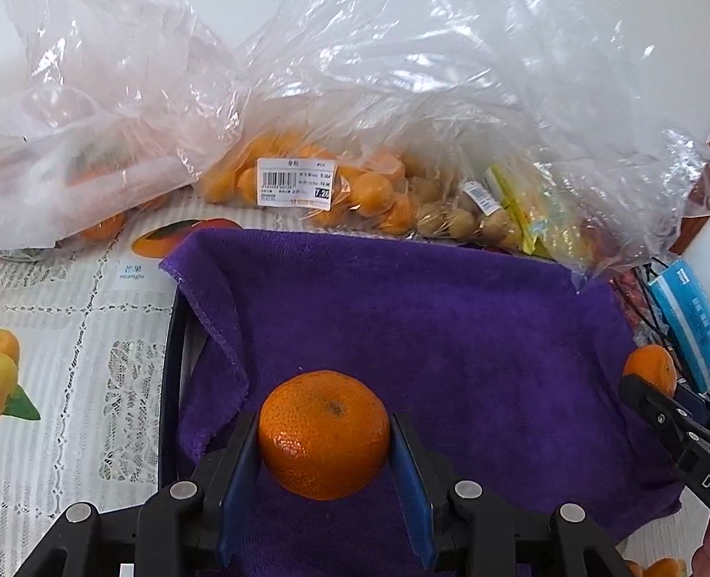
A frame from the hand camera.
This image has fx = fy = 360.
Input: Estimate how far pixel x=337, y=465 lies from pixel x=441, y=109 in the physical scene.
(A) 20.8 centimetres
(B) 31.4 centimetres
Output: (A) 20.8 centimetres
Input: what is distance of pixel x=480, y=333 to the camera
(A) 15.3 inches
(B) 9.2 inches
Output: (B) 9.2 inches
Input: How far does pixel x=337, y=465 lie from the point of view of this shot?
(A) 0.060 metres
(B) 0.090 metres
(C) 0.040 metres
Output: (B) 0.090 metres
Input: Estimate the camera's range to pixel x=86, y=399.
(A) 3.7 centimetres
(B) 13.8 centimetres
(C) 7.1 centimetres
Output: (B) 13.8 centimetres
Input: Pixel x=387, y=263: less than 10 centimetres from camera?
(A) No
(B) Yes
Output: (A) No
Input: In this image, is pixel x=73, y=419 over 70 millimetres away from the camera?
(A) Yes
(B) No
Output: (A) Yes
